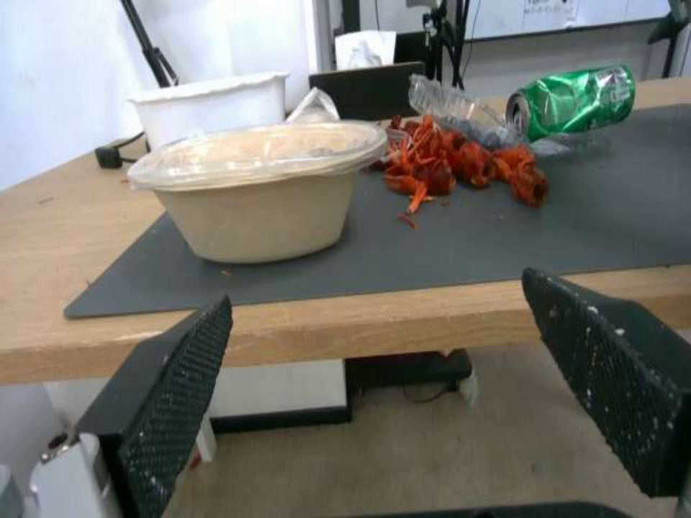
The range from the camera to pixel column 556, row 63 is 2581 mm.
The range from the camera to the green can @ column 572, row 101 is 432 mm.
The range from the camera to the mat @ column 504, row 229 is 294 mm.
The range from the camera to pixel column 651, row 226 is 275 mm.
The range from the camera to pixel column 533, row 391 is 1204 mm.
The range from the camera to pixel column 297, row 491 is 1007 mm.
